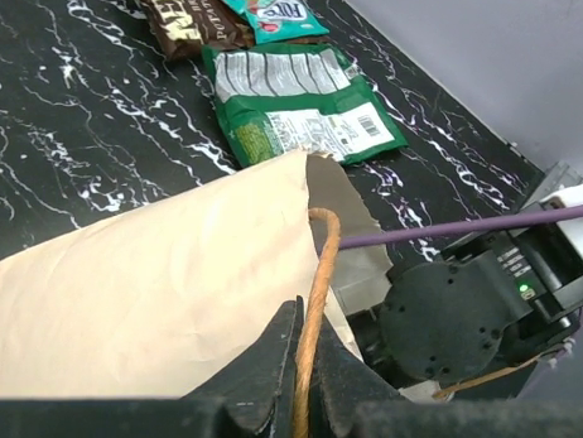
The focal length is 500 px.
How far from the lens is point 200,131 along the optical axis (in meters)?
0.598

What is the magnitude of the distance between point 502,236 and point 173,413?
0.294 metres

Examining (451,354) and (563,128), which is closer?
(451,354)

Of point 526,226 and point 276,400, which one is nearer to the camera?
point 276,400

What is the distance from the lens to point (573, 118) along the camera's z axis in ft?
2.374

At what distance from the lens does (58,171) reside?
0.518m

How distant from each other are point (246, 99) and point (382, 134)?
0.195 metres

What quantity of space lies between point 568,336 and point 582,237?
0.204 feet

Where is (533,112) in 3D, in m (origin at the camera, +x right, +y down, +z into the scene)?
(0.374, -0.164, 0.758)

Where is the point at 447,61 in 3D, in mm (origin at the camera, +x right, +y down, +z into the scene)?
(252, -254, 803)

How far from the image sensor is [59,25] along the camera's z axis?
2.029ft

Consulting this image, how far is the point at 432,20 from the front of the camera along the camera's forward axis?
788 millimetres

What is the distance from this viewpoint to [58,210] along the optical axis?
1.630 feet

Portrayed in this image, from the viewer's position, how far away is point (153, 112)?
592mm

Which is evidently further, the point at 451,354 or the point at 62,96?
the point at 62,96

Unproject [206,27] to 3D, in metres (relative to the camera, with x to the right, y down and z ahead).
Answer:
(-0.107, -0.242, 0.643)

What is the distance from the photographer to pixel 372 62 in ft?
2.511

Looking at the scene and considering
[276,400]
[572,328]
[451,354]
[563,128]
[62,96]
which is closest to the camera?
[276,400]

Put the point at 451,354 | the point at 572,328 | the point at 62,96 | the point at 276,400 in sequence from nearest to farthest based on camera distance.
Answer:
the point at 276,400 < the point at 451,354 < the point at 572,328 < the point at 62,96

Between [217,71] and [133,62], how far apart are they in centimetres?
11.6

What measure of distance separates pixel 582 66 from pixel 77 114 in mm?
656

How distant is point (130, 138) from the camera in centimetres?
56.4

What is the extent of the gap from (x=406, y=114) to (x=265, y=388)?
27.34 inches
